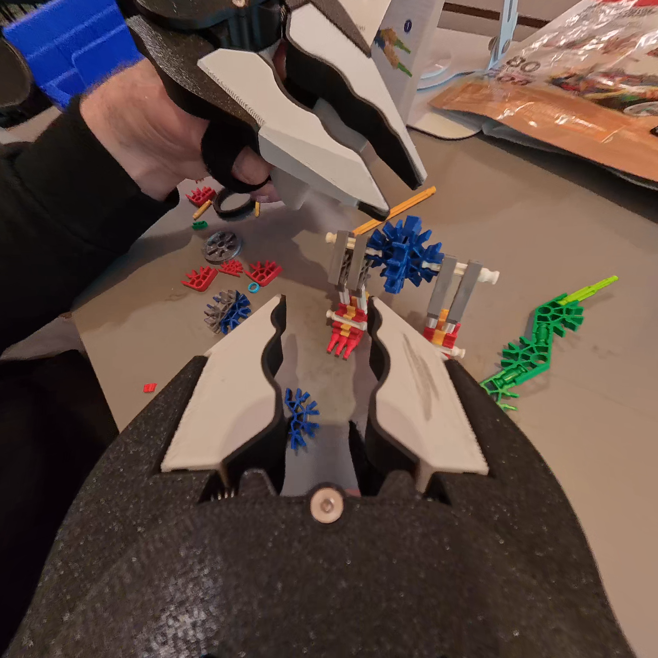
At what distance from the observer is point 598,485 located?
0.464 feet

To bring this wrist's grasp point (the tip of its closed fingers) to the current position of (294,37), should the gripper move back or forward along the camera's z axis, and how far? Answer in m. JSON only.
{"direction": "back", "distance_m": 0.024}

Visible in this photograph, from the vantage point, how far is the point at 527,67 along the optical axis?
0.28m

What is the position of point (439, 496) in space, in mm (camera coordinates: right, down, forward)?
(25, 37, 61)

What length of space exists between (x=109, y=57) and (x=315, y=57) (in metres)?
0.27

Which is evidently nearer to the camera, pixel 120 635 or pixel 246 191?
pixel 120 635

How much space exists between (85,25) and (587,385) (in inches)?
27.01

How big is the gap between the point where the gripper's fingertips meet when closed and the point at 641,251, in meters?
0.22

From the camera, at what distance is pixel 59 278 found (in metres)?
0.24

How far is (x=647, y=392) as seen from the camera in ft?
0.51

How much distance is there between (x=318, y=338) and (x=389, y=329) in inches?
4.01

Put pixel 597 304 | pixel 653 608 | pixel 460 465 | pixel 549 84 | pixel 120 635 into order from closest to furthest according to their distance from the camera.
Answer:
pixel 120 635
pixel 460 465
pixel 653 608
pixel 597 304
pixel 549 84

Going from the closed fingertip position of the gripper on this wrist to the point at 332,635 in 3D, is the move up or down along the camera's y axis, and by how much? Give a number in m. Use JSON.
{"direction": "down", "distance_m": 0.057}

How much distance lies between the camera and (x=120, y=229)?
0.24 metres

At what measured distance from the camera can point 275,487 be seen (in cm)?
16.8

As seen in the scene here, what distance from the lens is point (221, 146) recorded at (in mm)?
141

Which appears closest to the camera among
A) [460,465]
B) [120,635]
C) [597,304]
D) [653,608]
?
[120,635]

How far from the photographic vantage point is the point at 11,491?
0.17m

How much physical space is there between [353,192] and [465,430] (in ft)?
0.34

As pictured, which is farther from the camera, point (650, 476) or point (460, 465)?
point (650, 476)

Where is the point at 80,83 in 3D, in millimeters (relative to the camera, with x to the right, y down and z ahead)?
(-353, -348, 392)

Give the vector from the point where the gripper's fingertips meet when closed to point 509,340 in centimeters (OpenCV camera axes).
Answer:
(11.7, 2.3, 2.7)

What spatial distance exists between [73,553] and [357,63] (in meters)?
0.20

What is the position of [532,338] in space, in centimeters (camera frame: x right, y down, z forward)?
(12.4, 0.6, 16.9)

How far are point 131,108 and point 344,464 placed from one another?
0.833 feet

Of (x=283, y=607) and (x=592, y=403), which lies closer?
(x=283, y=607)

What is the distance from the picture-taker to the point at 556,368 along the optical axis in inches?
6.61
